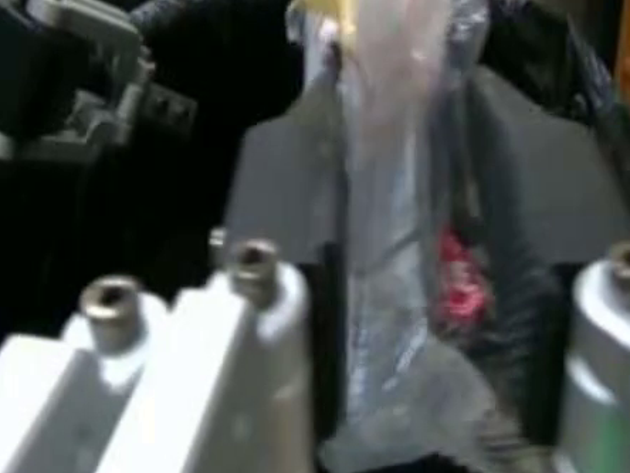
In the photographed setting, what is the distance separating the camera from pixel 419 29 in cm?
11.7

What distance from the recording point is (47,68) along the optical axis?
219 millimetres

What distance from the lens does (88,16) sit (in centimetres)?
23.2

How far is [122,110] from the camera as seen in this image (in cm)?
25.1

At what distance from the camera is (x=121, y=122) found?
0.252 metres

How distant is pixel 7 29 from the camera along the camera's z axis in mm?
212

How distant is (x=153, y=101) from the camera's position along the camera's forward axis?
0.262 meters

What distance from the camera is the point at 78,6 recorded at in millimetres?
230

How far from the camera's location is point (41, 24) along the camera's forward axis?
0.712 feet

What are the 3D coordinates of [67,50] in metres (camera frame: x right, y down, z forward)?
(-0.079, -0.045, 0.223)

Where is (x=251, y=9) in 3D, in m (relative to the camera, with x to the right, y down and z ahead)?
(-0.024, -0.064, 0.257)
